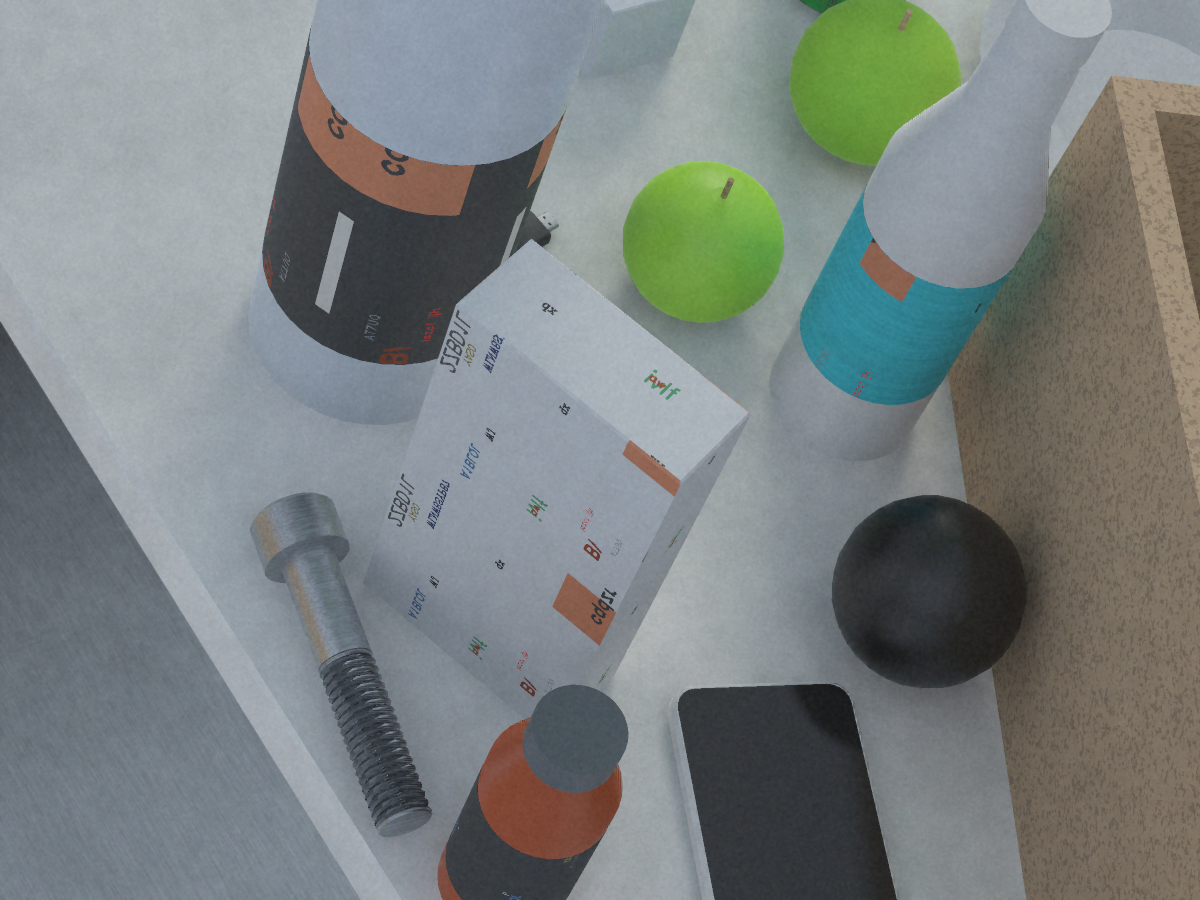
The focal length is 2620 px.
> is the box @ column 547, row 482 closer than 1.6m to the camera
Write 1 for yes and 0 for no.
1
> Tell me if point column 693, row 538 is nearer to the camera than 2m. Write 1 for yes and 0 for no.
1
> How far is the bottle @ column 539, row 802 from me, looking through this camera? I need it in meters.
around 0.798m
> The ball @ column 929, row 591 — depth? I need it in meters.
around 0.911m
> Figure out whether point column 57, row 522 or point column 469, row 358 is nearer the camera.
point column 469, row 358
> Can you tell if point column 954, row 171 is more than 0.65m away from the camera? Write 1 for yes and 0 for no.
1
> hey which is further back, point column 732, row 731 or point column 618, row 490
point column 732, row 731
